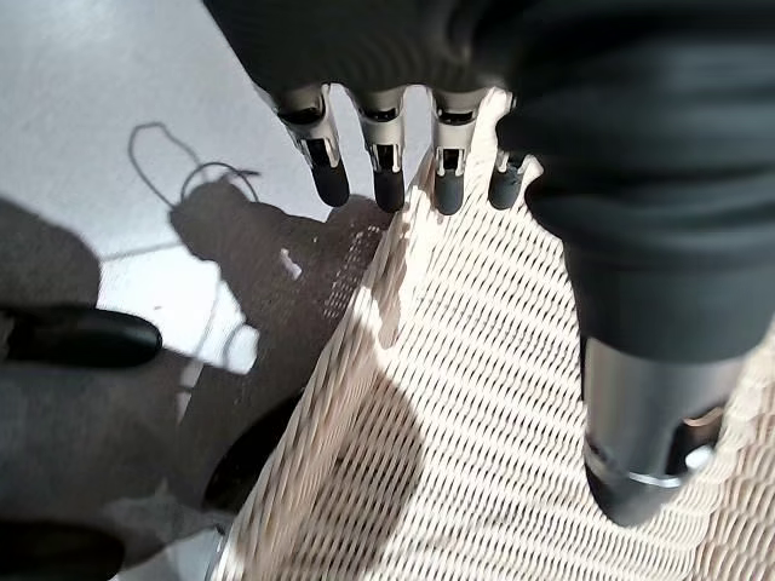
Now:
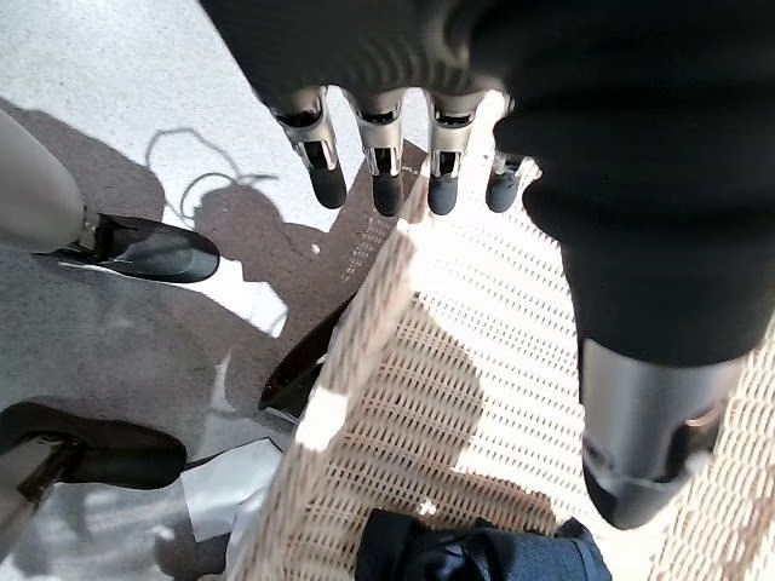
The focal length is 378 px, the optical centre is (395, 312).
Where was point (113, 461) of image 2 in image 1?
[40, 570]
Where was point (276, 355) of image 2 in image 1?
[226, 437]
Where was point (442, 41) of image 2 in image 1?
on the gripper
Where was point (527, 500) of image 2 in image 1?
out of view
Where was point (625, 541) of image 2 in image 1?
out of view
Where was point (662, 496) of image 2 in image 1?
on the gripper
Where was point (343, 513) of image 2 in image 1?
out of view
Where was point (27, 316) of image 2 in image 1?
out of view
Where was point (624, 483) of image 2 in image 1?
on the gripper
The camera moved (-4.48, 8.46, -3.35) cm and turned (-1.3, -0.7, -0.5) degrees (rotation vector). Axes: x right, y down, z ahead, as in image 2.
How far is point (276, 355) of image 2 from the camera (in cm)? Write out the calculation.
In image 1: (226, 437)
Lens distortion: small
Without the rotation = (226, 437) rotated by (1.3, 0.7, 0.5) degrees = (232, 425)
Parallax in y = 425 - 355 = 70 px
Pixels from centre = 425 - 312 = 113 px
Depth = (focal length * move down - pixels from centre * move ahead) / parallax = (378 * 8.46 - 113 * (-3.35)) / 70 = (3197.88 - (-378.55)) / 70 = 3576.43 / 70 = 51.1 cm
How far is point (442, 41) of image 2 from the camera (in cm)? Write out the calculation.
In image 1: it moves with the camera, so can't triangulate
Depth ~ 6.3 cm
